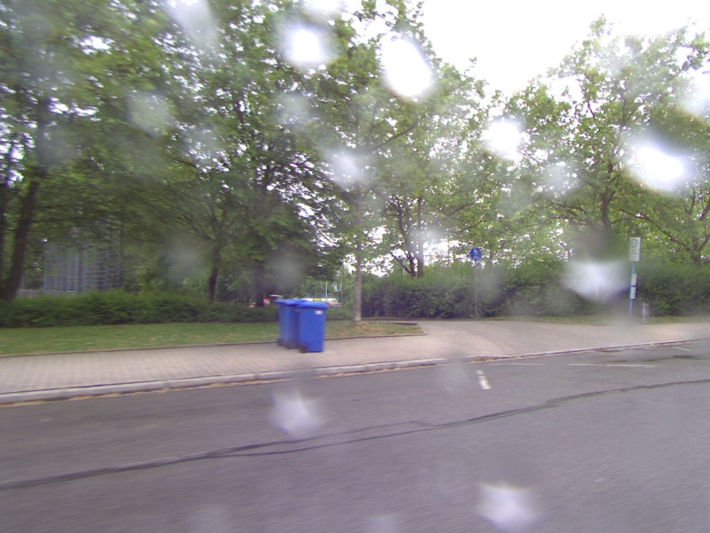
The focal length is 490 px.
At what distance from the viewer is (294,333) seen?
11.3 m

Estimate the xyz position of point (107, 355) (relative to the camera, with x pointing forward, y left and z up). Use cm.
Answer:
(953, 458, -160)

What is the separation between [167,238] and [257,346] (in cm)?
526

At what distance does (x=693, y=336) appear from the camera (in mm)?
14663

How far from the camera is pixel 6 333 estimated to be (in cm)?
1123

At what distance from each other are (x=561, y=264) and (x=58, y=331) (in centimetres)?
1836

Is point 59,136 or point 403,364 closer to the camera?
point 403,364

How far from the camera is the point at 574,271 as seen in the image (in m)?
21.0

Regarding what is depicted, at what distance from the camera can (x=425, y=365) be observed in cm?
968

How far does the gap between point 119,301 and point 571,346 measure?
12.5 meters

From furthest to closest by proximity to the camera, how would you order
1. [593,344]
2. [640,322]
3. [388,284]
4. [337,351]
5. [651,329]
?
[388,284], [640,322], [651,329], [593,344], [337,351]

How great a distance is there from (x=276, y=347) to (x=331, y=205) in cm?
697

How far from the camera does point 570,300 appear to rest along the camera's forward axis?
2072 cm

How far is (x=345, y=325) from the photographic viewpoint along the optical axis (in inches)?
562

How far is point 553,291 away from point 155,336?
15929mm

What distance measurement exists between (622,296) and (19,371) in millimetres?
22314

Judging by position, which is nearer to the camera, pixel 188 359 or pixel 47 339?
pixel 188 359

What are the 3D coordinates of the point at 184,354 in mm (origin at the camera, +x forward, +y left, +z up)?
(9748, 3267, -1634)

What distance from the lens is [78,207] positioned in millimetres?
13652

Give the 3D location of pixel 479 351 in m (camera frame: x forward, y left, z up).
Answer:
(10.87, -2.80, -1.83)

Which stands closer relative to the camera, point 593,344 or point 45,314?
point 593,344

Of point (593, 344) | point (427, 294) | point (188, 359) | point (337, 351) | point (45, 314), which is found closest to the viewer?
point (188, 359)

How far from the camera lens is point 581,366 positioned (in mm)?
8987
